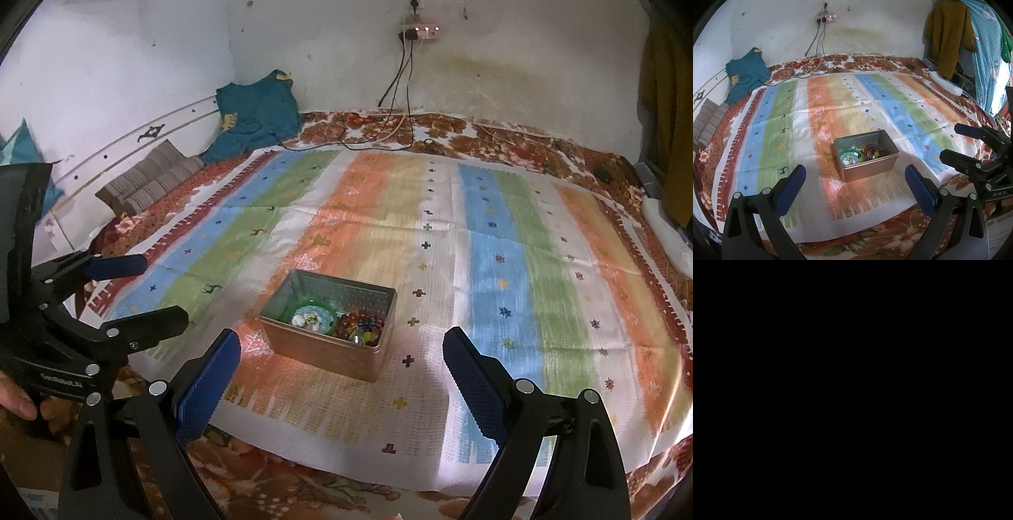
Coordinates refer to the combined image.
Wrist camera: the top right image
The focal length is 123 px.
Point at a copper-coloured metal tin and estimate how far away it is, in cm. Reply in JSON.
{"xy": [869, 170], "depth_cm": 27.4}
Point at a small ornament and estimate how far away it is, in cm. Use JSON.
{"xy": [852, 157], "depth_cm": 33.8}
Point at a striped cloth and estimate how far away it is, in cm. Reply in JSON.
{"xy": [853, 111], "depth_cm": 48.8}
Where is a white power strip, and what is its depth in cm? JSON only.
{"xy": [945, 83], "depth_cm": 83.1}
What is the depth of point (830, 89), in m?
0.612
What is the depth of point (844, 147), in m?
0.333
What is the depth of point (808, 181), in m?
0.266
